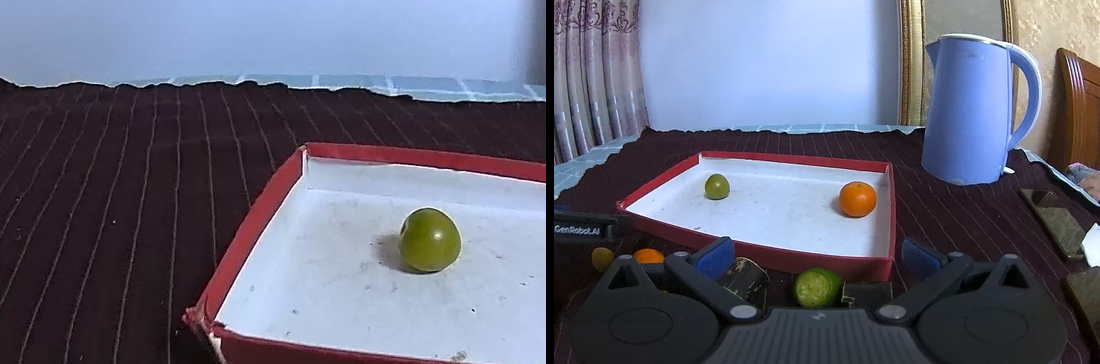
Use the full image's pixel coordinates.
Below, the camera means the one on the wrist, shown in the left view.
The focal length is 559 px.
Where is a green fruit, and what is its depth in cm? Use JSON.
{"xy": [429, 239], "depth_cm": 28.5}
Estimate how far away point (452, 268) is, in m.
0.300
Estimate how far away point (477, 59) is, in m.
0.827
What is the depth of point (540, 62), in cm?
79.8
